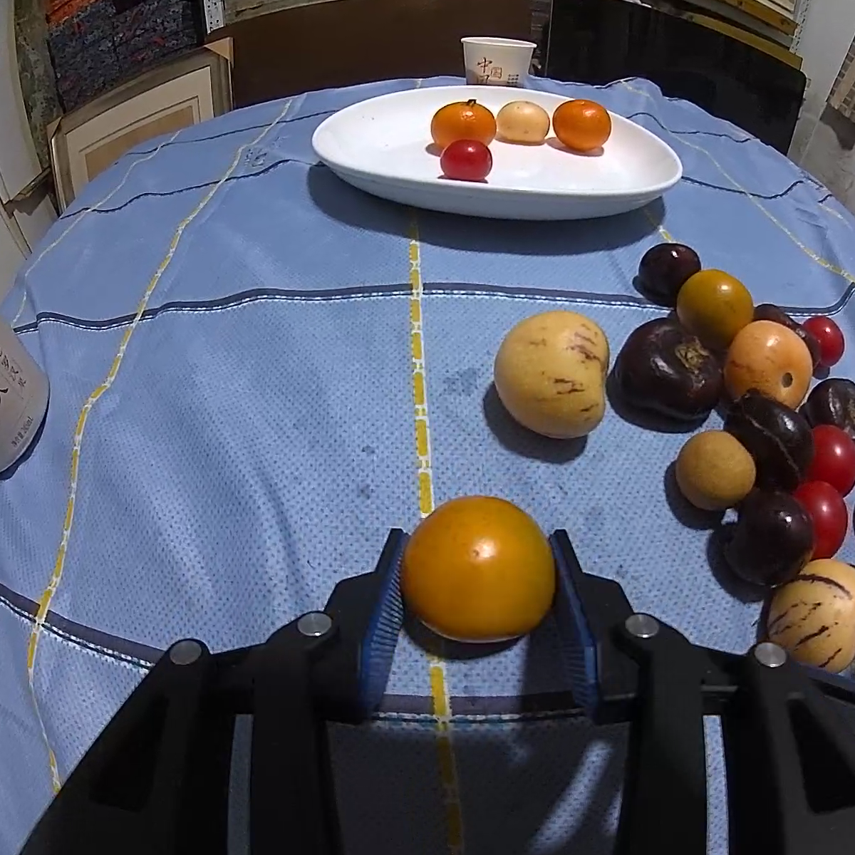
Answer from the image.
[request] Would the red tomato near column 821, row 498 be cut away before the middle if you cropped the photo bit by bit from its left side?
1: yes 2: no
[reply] 2
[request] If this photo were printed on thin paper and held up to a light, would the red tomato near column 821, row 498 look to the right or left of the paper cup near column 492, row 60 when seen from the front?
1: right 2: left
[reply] 1
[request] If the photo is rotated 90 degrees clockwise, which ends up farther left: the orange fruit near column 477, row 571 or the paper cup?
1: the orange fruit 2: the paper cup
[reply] 1
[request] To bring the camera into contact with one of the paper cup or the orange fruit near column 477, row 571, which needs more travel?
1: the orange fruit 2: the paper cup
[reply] 2
